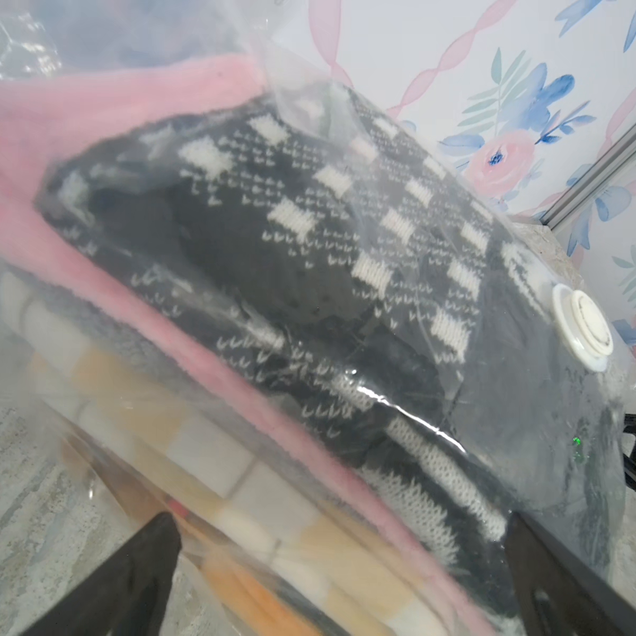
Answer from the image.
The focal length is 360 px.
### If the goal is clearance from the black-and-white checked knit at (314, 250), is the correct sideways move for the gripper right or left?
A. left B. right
B

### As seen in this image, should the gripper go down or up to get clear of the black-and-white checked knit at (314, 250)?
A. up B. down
B

